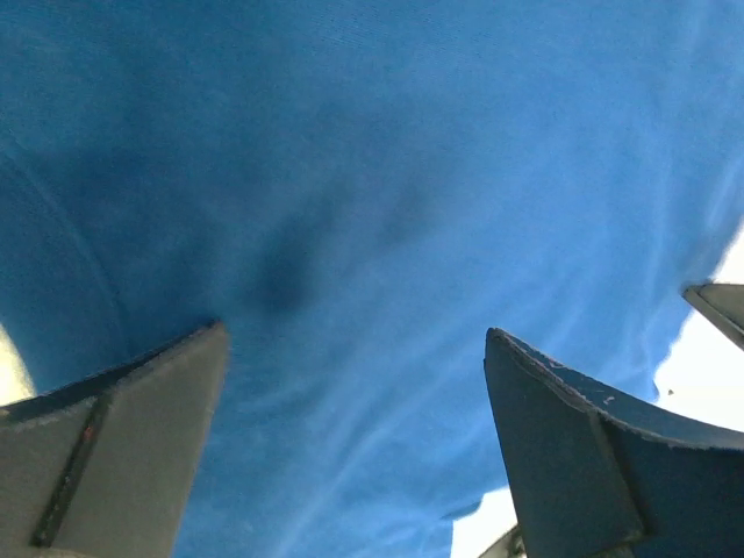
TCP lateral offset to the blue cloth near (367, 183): 0.4 cm right
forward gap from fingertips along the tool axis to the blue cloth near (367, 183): 4.7 cm
